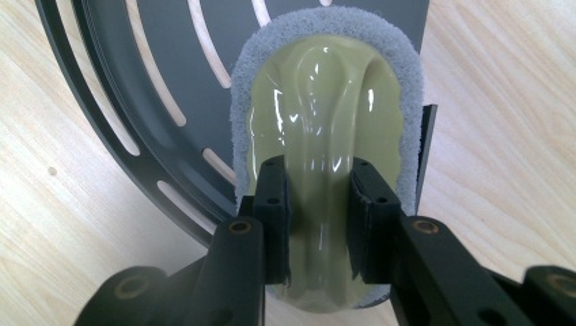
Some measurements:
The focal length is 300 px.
Report the point-to-point distance between the point at (132, 193) and the point at (105, 80). (in meters) Digits only. -> 0.078
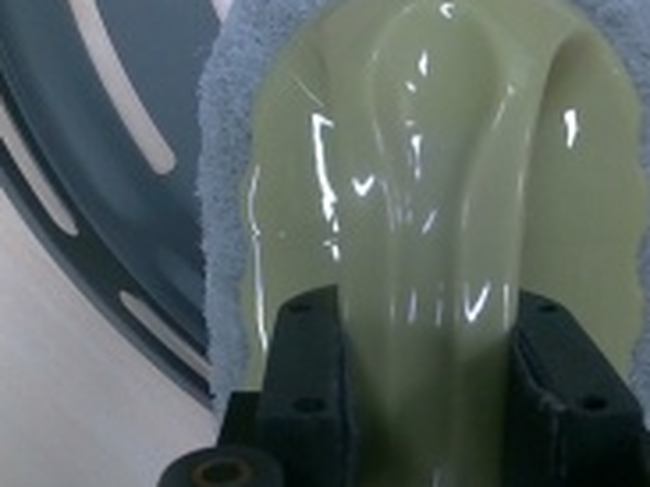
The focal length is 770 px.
Report the point-to-point distance between the point at (648, 471) and the point at (634, 218). (in meters) Digits only. -> 0.048
